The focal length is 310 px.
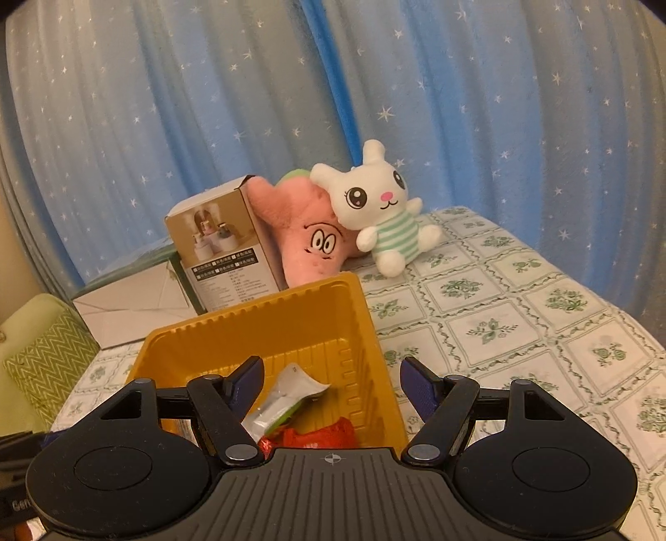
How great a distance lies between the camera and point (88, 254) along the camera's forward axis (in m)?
0.944

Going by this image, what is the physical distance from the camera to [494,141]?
21.90 inches

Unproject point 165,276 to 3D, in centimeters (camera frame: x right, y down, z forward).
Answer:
(-25.8, -1.8, 43.6)

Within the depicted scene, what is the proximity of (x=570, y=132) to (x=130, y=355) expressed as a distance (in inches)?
38.86

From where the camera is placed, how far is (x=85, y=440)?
4.7 centimetres

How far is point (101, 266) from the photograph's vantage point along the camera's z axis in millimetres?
967

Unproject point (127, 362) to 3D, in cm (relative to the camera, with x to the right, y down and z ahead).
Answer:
(-34.8, 12.7, 43.8)

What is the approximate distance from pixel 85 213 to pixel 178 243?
810 millimetres

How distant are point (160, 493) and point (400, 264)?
398mm

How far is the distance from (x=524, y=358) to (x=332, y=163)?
19.19 inches

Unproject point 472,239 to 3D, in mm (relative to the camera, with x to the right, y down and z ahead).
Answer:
(224, -78, 461)

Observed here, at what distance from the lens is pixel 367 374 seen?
9.16 inches

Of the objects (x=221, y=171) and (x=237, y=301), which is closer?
(x=237, y=301)

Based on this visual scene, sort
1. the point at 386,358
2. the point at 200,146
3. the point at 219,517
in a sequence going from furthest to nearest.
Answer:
1. the point at 200,146
2. the point at 386,358
3. the point at 219,517

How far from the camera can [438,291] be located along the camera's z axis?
14.72 inches

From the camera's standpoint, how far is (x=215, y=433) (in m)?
0.063

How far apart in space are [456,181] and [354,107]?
0.270m

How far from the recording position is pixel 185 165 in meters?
0.727

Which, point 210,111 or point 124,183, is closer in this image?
point 210,111

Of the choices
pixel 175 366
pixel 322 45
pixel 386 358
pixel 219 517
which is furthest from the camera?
pixel 322 45

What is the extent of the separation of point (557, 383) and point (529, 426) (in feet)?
0.720

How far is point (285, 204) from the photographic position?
1.448 feet

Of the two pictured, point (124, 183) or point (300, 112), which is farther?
point (124, 183)
